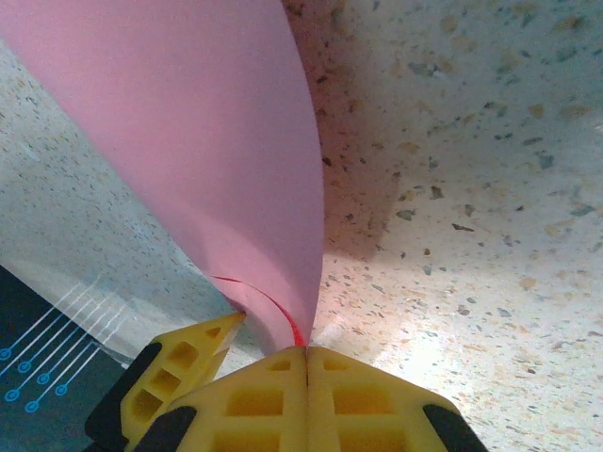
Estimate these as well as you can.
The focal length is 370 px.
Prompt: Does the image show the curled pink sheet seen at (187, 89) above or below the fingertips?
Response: In the image, the curled pink sheet seen at (187, 89) is above the fingertips.

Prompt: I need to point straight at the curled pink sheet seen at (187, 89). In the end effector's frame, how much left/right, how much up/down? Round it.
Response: Move the gripper 3 centimeters left and 6 centimeters up.

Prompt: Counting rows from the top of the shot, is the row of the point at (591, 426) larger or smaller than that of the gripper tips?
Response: The row number is larger for the point at (591, 426).

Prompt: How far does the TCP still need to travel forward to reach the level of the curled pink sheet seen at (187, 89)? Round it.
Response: 2 centimeters along the approach axis.

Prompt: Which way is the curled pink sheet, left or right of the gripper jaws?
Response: My answer: left.

